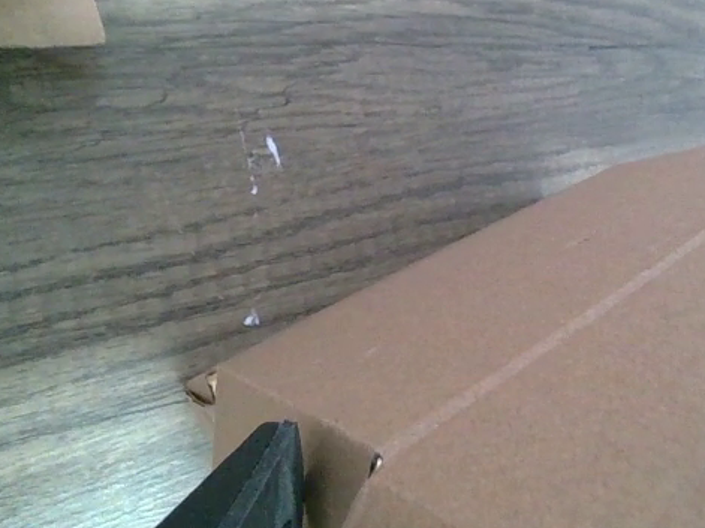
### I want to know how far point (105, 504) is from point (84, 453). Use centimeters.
1.7

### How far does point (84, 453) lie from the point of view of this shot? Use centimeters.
18.7

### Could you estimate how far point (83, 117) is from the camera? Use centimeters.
19.8

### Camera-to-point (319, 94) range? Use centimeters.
23.4

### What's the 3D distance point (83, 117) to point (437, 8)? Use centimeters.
16.0

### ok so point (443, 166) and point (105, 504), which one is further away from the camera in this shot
point (443, 166)

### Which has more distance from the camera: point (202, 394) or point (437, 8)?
point (437, 8)

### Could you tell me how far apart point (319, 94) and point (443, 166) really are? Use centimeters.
6.2

